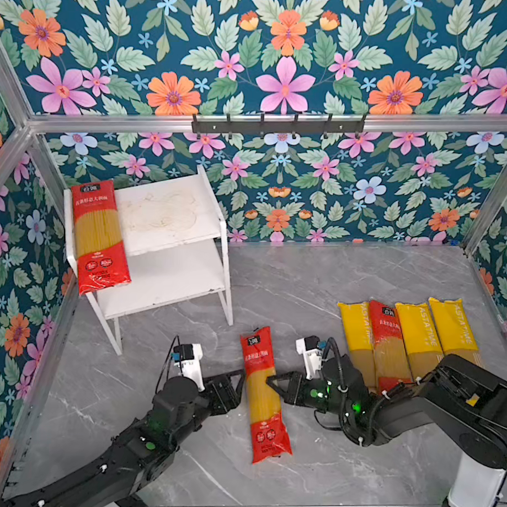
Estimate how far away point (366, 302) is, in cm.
105.7
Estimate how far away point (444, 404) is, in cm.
51.3
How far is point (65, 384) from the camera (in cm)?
95.5
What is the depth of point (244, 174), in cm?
108.5
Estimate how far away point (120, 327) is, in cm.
105.3
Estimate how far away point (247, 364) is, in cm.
93.5
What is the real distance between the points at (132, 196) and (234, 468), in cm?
61.2
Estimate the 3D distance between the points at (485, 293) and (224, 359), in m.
0.784
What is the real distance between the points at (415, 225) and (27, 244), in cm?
107.6
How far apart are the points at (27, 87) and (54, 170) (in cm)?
21.0
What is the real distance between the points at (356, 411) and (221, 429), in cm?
30.8
